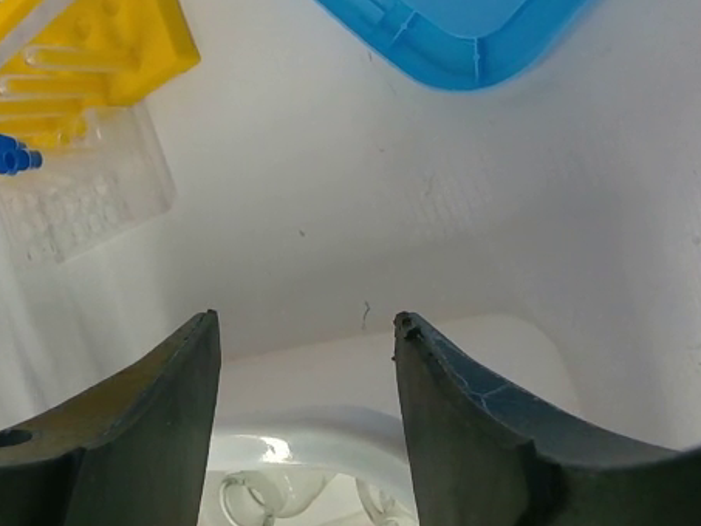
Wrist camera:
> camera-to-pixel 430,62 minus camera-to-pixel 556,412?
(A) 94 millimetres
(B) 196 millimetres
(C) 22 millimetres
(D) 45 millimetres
B
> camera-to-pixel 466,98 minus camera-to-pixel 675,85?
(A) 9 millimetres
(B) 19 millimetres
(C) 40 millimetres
C
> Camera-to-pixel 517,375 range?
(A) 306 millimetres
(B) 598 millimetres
A
